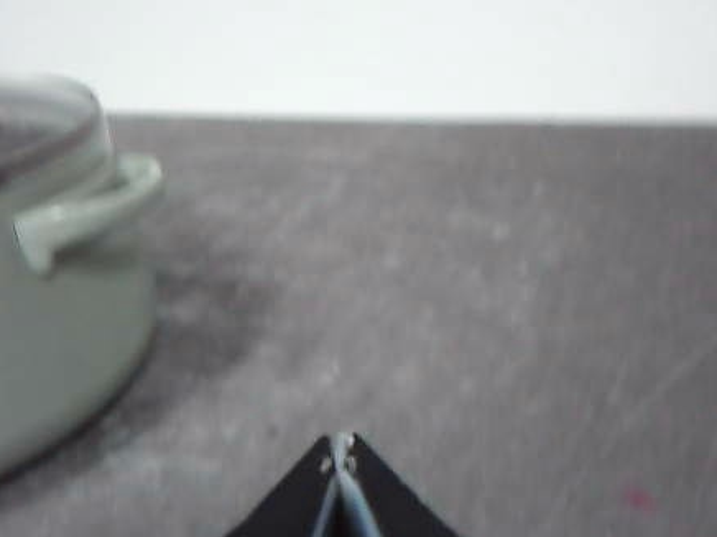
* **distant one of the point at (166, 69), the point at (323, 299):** The point at (166, 69)
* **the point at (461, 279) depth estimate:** 18.4 in
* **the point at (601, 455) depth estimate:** 12.4 in
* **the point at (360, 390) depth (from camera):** 14.5 in
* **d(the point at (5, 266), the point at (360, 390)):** 6.8 in
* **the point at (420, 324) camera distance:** 16.7 in
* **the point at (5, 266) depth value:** 11.0 in
